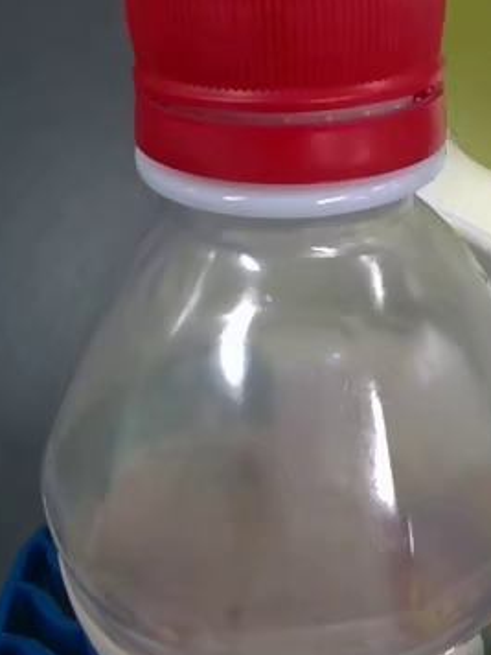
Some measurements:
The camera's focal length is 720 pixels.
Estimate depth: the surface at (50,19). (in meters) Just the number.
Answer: 1.35
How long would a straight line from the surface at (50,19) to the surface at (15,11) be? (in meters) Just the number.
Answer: 0.07
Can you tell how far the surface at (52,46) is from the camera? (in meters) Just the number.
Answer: 1.34
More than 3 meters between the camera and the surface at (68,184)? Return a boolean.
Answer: false
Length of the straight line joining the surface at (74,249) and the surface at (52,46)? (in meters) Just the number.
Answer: 0.39
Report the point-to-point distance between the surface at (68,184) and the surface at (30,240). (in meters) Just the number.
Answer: 0.12
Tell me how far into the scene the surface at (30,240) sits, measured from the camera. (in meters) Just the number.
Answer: 1.31
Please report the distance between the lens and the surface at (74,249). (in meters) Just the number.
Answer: 1.30
